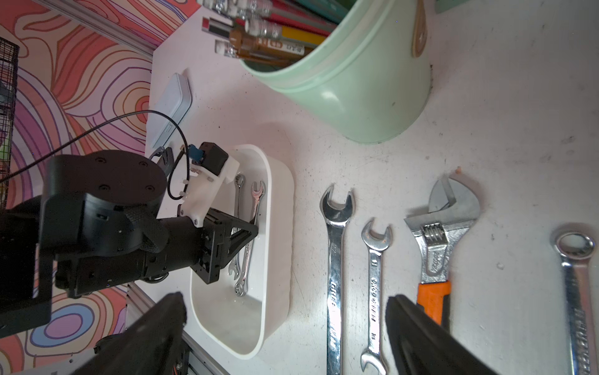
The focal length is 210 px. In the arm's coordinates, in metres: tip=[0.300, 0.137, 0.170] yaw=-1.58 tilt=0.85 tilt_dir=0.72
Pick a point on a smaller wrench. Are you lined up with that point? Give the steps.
Smaller wrench: at (256, 192)
Spot straight below the gripper: (381, 257)
Offset right in the image ≈ -0.189 m
Offset up in the image ≈ 0.076 m
Image right, in the arm's axes = (cos(yaw), sin(yaw)) = (cos(-1.58), sin(-1.58)) = (-0.009, -1.000)
Image up, in the arm's axes = (-sin(yaw), cos(yaw)) = (1.000, -0.009)
Move = offset right * image right + offset up * image up = -0.189 * (-0.009, -1.000) + 0.076 * (1.000, -0.009) = (0.078, 0.188) m
Goal = tip + move = (0.300, 0.137) + (0.078, 0.188) = (0.378, 0.325) m
Length of the move = sqrt(0.078^2 + 0.188^2) = 0.204 m
Lined up (within 0.02 m)? 0.204 >= 0.02, so no
